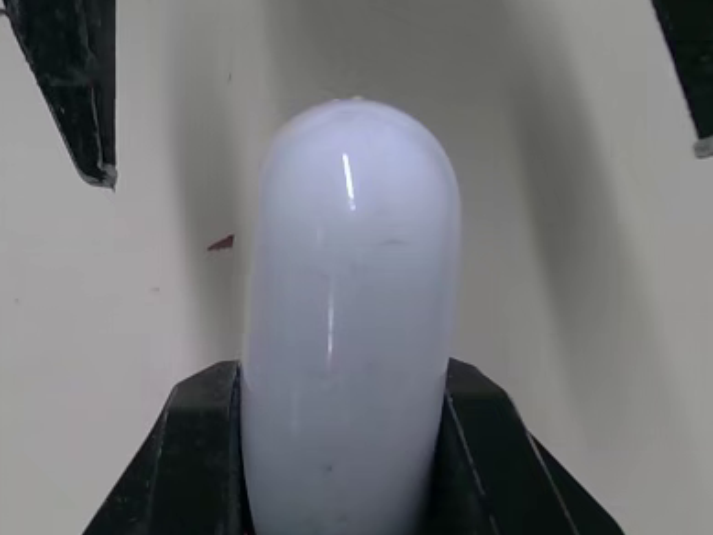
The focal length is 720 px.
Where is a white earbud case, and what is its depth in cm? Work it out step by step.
Position in the image: (351, 341)
Edges: (248, 338), (447, 356)
Size in the image = sqrt((447 - 248)^2 + (356 - 338)^2) = 200 px
True size: about 2.0 cm
Distance from the camera = focal length * true size / size in the image = 720 * 2.0 / 200 = 7.2 cm
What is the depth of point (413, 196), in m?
0.068
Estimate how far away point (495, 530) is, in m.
0.062
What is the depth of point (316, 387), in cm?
6.8
